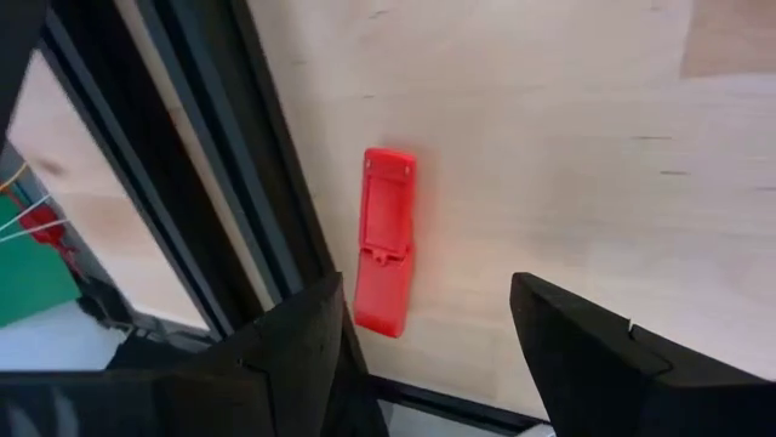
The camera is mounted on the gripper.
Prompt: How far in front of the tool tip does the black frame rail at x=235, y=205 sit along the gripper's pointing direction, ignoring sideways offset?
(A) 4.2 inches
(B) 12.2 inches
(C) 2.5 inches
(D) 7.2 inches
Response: C

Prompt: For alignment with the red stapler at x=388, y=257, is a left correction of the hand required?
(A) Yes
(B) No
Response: A

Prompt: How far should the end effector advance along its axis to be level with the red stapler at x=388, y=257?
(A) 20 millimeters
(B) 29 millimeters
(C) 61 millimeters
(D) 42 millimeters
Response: D

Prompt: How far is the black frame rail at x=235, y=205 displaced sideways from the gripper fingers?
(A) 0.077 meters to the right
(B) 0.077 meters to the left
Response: B

